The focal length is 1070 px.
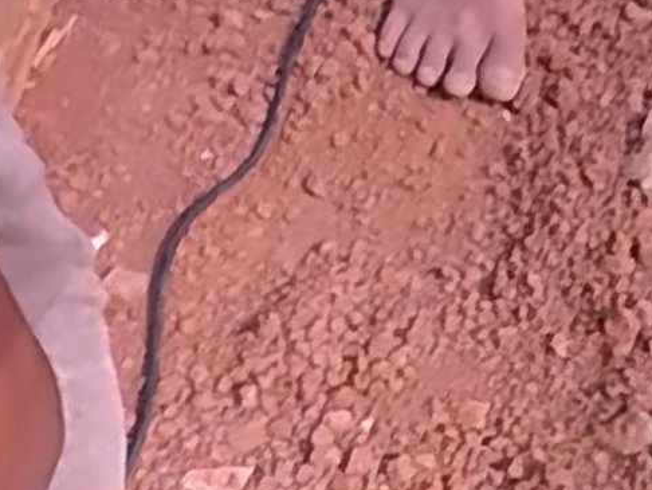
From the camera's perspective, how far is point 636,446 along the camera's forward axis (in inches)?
21.66

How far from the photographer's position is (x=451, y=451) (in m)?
0.58

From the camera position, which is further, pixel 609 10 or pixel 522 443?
pixel 609 10

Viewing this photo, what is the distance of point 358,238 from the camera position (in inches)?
27.31

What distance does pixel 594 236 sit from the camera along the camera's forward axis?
2.143ft

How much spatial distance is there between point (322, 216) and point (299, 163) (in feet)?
0.17

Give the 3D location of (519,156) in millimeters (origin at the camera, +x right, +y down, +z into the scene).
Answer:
(133, -61, 729)

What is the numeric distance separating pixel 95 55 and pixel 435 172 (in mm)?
307

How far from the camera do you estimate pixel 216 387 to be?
2.040 ft

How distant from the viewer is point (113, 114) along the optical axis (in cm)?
81.9

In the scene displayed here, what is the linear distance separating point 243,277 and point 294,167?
0.351 ft

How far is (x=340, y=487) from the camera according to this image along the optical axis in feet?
1.86

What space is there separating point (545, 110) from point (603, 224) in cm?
12.2

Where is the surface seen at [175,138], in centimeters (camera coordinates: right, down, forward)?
(-10.9, -7.6, 78.1)

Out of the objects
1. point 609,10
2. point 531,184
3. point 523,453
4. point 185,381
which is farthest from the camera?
point 609,10

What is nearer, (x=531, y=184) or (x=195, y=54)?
(x=531, y=184)

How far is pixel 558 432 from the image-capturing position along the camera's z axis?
573mm

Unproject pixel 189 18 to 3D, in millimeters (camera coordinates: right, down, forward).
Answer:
(-109, -182, 872)

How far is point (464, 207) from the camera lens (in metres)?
0.71

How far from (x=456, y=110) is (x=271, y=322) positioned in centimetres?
23.5

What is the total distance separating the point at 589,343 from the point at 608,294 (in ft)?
0.12

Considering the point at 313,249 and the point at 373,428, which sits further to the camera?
the point at 313,249

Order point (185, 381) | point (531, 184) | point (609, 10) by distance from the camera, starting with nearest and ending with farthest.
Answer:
point (185, 381), point (531, 184), point (609, 10)
